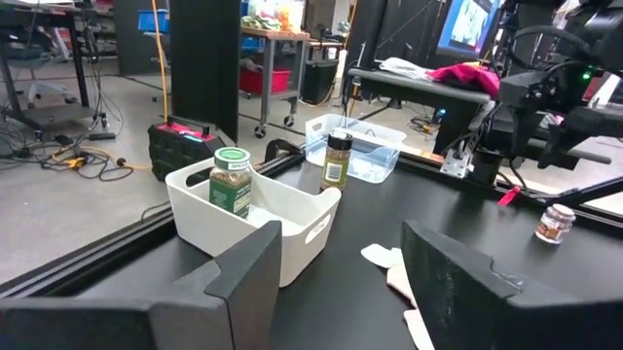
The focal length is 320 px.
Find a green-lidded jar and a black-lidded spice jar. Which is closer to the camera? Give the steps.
Green-lidded jar: at (230, 174), depth ≈ 39.4 cm
Black-lidded spice jar: at (341, 139), depth ≈ 53.8 cm
Compare the depths: 39.4 < 53.8
Closer: green-lidded jar
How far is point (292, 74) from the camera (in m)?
3.458
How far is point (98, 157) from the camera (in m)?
2.374
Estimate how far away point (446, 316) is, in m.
0.075
